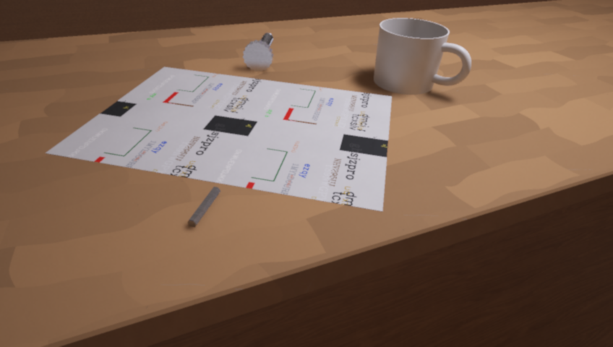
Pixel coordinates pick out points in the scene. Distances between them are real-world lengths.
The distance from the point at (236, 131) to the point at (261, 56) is 156 mm.
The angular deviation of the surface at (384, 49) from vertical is 2°.
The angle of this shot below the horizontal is 37°.
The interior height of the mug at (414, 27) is 65 mm.
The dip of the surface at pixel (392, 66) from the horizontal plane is 88°.
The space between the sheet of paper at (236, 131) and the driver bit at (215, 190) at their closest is 12 mm.
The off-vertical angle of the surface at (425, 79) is 3°.
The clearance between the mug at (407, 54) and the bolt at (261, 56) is 132 mm.
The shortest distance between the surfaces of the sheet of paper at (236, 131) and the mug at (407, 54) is 13 mm.
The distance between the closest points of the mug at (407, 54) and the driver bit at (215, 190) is 267 mm.
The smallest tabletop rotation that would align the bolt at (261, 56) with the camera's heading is 3°.
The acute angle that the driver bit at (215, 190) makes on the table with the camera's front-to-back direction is 13°.
